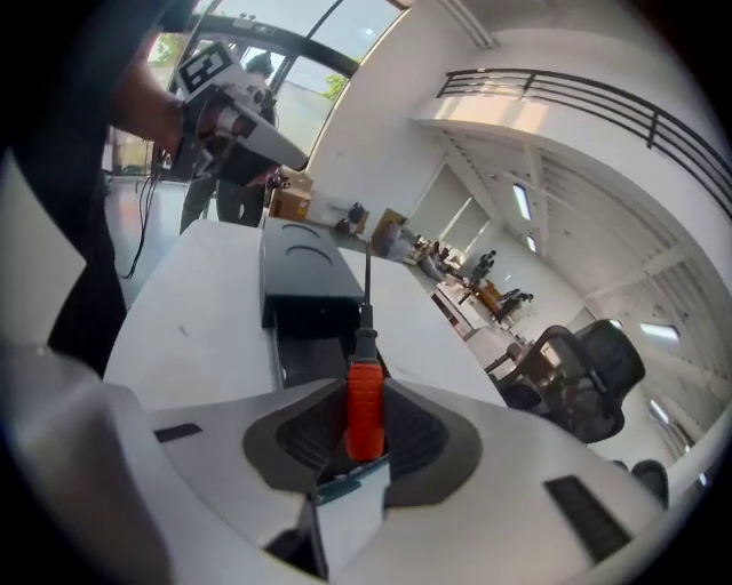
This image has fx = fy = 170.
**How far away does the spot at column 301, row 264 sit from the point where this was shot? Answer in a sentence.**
Looking through the camera, the spot at column 301, row 264 is about 0.263 m away.

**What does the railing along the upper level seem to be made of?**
Dark painted metal

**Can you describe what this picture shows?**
A gripper holds a tool with a red handle and a thin dark shaft near a dark box on a white table, in a bright, high-ceilinged workspace with people and office chairs.

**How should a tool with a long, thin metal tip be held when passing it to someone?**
Handle first, tip pointing away

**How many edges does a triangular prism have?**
Nine

